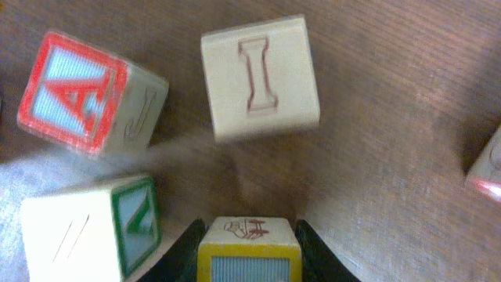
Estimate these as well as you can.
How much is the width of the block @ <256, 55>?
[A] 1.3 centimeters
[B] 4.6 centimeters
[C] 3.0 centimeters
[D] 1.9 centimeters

[C] 3.0 centimeters

